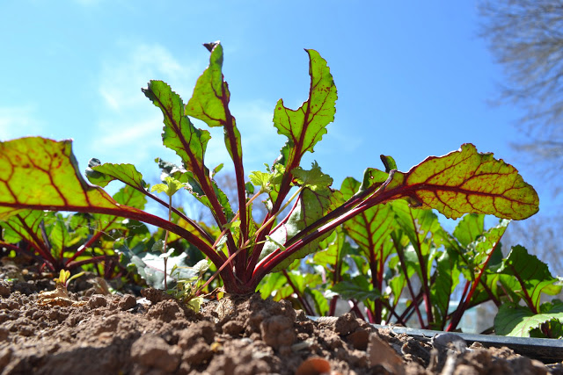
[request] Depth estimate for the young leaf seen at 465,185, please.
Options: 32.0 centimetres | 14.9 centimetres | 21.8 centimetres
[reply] 32.0 centimetres
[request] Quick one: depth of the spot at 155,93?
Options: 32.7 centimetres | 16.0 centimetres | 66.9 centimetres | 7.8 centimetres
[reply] 32.7 centimetres
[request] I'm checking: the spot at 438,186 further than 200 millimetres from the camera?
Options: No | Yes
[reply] Yes
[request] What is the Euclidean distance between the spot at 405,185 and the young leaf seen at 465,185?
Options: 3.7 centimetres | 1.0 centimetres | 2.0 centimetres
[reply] 3.7 centimetres
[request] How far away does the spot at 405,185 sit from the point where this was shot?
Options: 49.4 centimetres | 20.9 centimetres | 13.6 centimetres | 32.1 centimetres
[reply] 32.1 centimetres
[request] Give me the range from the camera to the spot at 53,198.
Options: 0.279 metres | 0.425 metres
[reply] 0.279 metres
